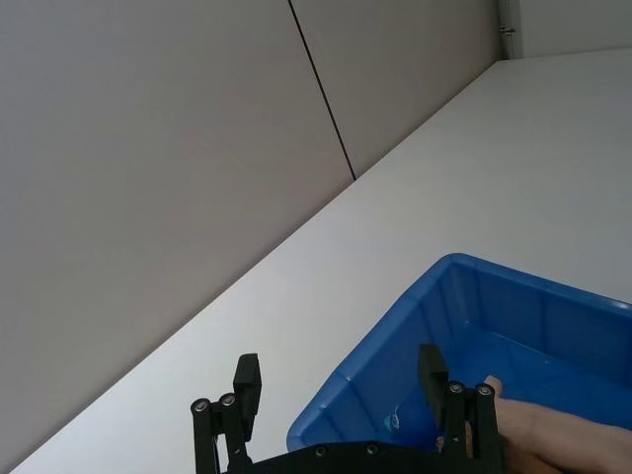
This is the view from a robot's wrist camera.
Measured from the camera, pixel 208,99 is 41.0 centimetres away.
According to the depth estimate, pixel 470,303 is 29.0 centimetres from the camera.
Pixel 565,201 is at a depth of 38.8 centimetres.
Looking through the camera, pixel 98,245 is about 36.8 centimetres away.
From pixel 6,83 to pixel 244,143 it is 21.6 centimetres.
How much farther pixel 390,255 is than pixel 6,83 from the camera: 11.2 centimetres.
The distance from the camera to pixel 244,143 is 44.7 centimetres.
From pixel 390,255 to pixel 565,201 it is 18.2 centimetres.
